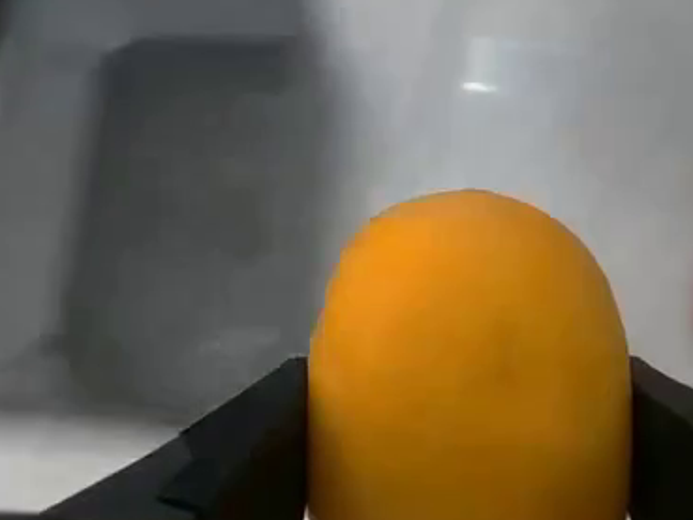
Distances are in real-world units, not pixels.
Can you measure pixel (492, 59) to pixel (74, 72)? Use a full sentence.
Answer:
The 3D distance between pixel (492, 59) and pixel (74, 72) comes to 0.192 meters.
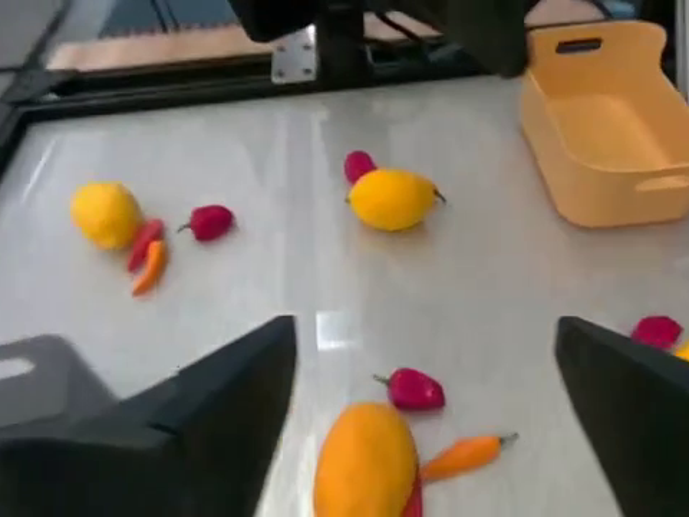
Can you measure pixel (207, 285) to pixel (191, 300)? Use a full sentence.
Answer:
The 3D distance between pixel (207, 285) and pixel (191, 300) comes to 0.018 meters.
